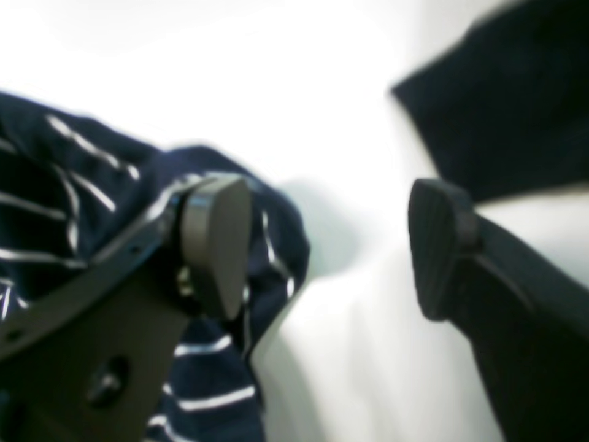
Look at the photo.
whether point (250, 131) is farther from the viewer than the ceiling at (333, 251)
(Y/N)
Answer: No ceiling visible.
Point to a dark cloth, then give the depth in mm.
Answer: (545, 92), 166 millimeters
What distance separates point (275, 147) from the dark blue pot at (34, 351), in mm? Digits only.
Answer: Not in this picture.
In terms of depth, which comes first from the camera: point (130, 393) or point (378, 119)?
Answer: point (130, 393)
